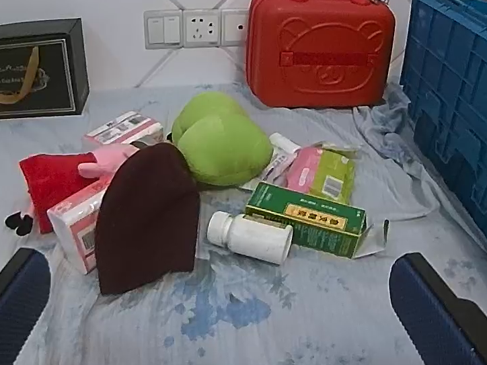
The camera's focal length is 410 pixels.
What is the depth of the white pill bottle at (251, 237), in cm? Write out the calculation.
Real size ≈ 10.9 cm
Edges: (207, 226), (291, 247)
Size in the image = √((291 − 207)² + (247 − 226)²) = 87 px
Depth = focal length × real size / size in the image = 410 × 10.9 / 87 = 51.4 cm
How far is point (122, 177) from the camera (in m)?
0.47
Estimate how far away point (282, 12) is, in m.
0.73
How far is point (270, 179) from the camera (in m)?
0.62
